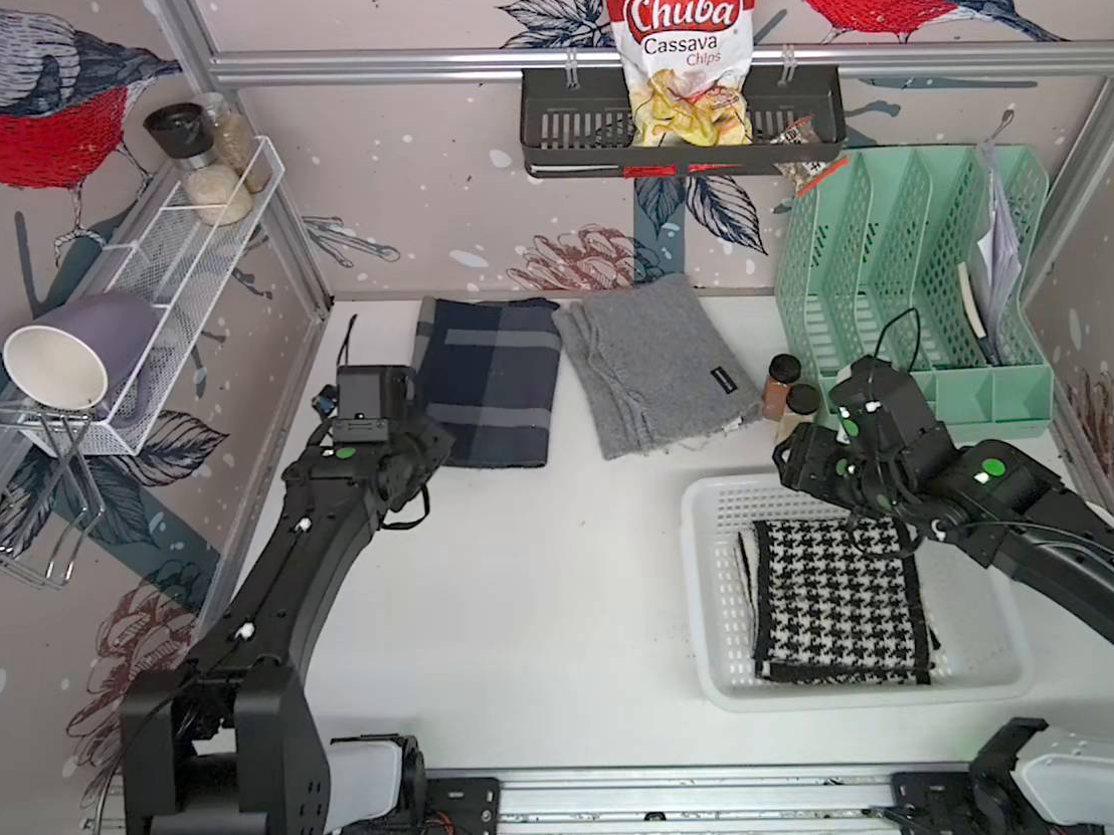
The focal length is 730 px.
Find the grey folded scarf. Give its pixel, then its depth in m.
(651, 365), 1.088 m
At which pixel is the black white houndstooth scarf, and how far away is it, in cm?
(839, 600), 83.2 cm
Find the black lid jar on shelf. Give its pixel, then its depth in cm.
(180, 129), 79.4 cm
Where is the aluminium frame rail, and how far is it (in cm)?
(515, 67), 92.7 cm
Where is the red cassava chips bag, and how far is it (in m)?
(682, 12), 0.818 m
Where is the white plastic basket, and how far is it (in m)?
(973, 668), 0.827 m
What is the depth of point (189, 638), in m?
0.920
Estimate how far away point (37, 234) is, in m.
0.718
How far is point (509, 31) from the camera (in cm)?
96.0
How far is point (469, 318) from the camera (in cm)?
118.1
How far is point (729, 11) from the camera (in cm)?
83.1
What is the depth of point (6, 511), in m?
0.677
